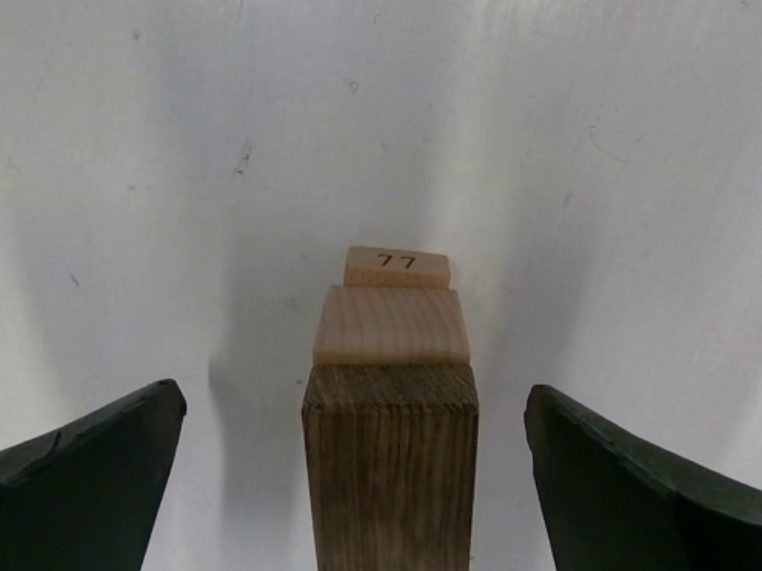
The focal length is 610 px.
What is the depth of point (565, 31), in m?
0.125
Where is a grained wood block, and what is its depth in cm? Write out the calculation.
Location: (388, 430)
Edges: (311, 501), (471, 501)
Size in the image = 471 − 311 = 160 px
Actual size ≈ 2.9 cm
Depth = focal length × actual size / size in the image = 610 × 2.9 / 160 = 11.1 cm
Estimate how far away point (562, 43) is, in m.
0.127
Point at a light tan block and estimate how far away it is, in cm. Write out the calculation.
Location: (368, 323)
Edges: (319, 325), (464, 325)
Size in the image = 464 − 319 = 145 px
Actual size ≈ 2.9 cm
Depth = focal length × actual size / size in the image = 610 × 2.9 / 145 = 12.2 cm
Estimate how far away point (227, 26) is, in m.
0.129
